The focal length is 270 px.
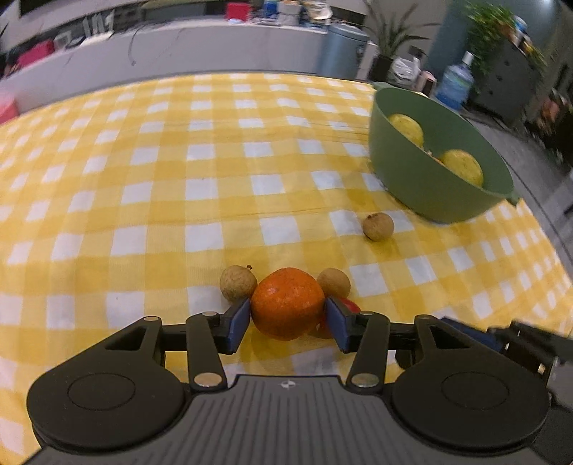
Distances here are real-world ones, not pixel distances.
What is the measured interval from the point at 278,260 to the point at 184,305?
7.8 cm

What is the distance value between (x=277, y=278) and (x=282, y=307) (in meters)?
0.020

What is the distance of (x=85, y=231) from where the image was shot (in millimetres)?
183

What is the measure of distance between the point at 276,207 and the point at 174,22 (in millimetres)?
1668

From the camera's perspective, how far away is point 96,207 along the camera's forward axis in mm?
199

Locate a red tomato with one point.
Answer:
(349, 304)

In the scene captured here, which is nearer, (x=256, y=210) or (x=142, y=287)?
(x=142, y=287)

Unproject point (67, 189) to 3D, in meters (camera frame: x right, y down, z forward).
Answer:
(-0.228, -0.052, 0.203)

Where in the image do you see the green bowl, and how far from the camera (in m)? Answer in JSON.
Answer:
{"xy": [430, 193], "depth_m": 0.219}

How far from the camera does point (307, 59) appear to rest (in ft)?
4.575

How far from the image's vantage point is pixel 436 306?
204 millimetres

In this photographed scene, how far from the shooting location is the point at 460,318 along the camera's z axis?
199mm

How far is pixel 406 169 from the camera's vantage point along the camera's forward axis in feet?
0.727

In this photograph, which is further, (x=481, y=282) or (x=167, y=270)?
(x=481, y=282)

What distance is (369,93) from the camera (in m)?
0.448

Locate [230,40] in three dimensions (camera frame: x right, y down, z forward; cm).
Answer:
(-32.3, -112.7, 117.4)

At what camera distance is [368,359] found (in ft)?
0.223

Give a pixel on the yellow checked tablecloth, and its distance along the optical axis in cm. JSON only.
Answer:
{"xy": [161, 215], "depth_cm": 20.8}

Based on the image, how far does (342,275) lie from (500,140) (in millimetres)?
2704

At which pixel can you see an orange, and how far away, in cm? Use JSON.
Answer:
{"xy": [287, 302], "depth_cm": 13.8}

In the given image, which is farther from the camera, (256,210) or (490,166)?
(490,166)
